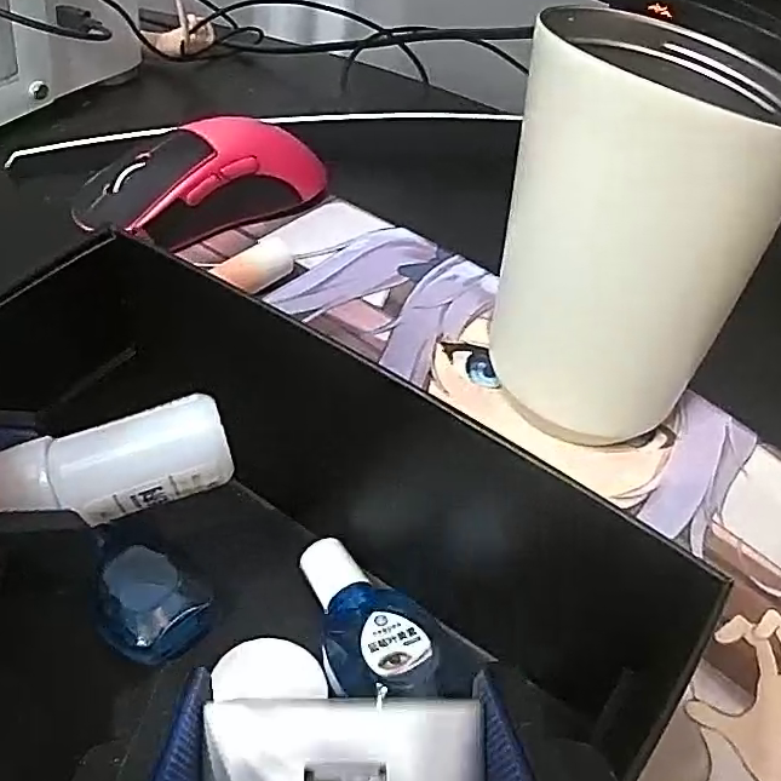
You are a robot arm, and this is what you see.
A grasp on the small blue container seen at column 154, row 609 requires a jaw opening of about 3 centimetres.
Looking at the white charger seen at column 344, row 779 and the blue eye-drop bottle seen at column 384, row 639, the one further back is the blue eye-drop bottle.
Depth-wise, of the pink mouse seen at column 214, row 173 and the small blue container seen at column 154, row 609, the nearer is the small blue container.
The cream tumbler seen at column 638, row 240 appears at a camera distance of 17 centimetres.
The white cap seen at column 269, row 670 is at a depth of 18 centimetres.
